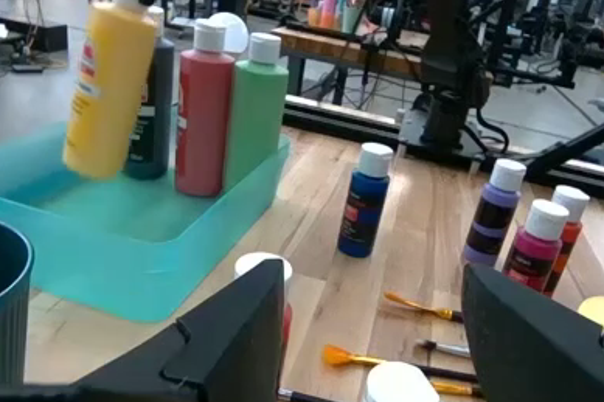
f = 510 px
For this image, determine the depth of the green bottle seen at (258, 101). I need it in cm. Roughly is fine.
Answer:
The camera is 46 cm from the green bottle seen at (258, 101).
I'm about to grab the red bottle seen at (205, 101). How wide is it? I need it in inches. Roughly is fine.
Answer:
2 in
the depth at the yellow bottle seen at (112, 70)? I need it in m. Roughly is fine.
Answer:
Roughly 0.38 m.
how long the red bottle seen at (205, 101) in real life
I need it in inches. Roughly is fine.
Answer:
Around 7 in, longest side.
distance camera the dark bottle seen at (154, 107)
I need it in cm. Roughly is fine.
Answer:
49 cm or so.
